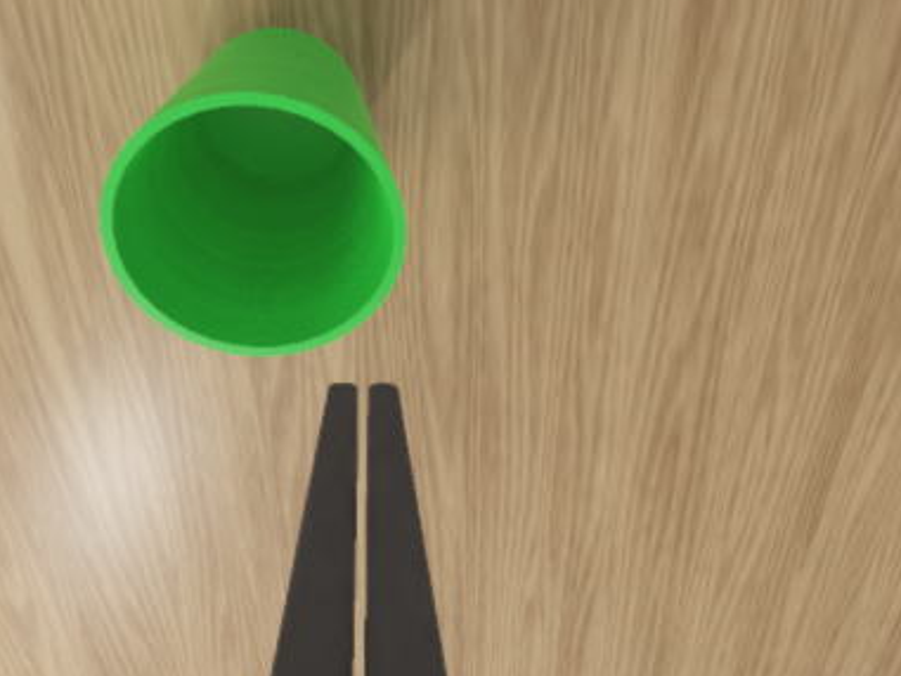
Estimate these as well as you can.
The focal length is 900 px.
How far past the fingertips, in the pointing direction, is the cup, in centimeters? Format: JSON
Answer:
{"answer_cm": 16.2}
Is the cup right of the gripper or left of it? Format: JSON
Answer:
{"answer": "left"}
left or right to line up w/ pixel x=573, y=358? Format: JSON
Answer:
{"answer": "right"}
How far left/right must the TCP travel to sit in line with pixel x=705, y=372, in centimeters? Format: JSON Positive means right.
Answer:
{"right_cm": 12.7}
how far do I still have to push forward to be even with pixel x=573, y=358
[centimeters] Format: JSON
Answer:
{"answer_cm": 18.0}
